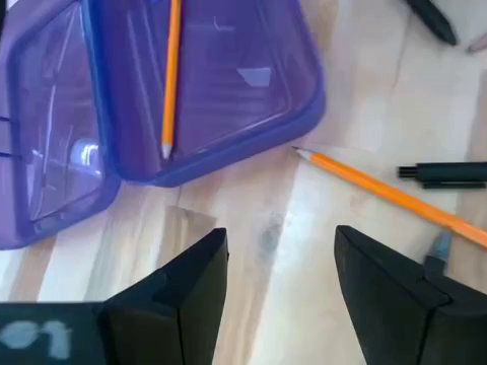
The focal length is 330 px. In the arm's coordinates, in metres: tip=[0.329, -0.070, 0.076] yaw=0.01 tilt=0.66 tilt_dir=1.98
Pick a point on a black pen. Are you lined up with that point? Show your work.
Black pen: pixel (486, 173)
Where the gripper would land if it went straight down: (316, 254)
Offset right in the image ≈ 0.088 m
Offset up in the image ≈ 0.037 m
Image right, in the arm's axes = (cos(yaw), sin(yaw)) = (cos(0.01), sin(0.01)) = (1.000, 0.010)
Image up, in the arm's axes = (-sin(yaw), cos(yaw)) = (-0.010, 1.000)
Move = offset right · image right + offset up · image up = 0.088 · (1.000, 0.010) + 0.037 · (-0.010, 1.000) = (0.088, 0.038) m
Goal = tip + move = (0.329, -0.070) + (0.088, 0.038) = (0.417, -0.032) m
Length of the move = √(0.088² + 0.038²) = 0.096 m
Lined up (within 0.02 m)? 0.096 ≥ 0.02, so no
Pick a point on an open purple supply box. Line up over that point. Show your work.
Open purple supply box: pixel (131, 101)
Where the gripper would land if it went straight down: (316, 254)
Offset right in the image ≈ -0.127 m
Offset up in the image ≈ 0.110 m
Image right, in the arm's axes = (cos(yaw), sin(yaw)) = (cos(0.01), sin(0.01)) = (1.000, 0.010)
Image up, in the arm's axes = (-sin(yaw), cos(yaw)) = (-0.010, 1.000)
Move = offset right · image right + offset up · image up = -0.127 · (1.000, 0.010) + 0.110 · (-0.010, 1.000) = (-0.128, 0.109) m
Goal = tip + move = (0.329, -0.070) + (-0.128, 0.109) = (0.201, 0.039) m
Length of the move = √((-0.128)² + 0.109²) = 0.168 m
Lined up to begin with (within 0.02 m)? 0.168 ≥ 0.02, so no
